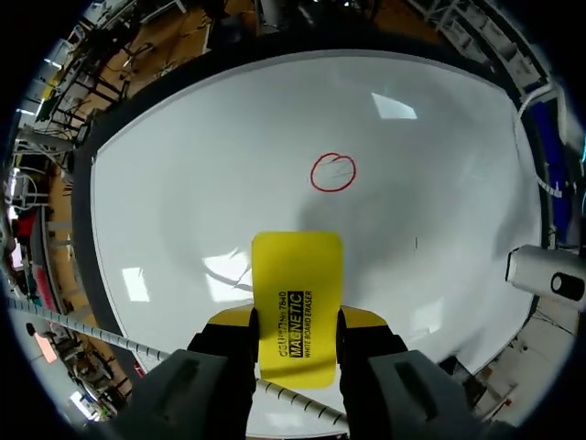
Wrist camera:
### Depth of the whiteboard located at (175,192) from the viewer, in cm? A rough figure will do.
roughly 17 centimetres

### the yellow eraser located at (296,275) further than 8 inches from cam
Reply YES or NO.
NO

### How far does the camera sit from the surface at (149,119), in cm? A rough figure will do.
roughly 17 centimetres

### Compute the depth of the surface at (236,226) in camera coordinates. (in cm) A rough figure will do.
roughly 17 centimetres

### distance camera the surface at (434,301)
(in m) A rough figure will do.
roughly 0.17 metres

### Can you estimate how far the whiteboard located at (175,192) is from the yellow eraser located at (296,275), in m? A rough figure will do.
roughly 0.16 metres

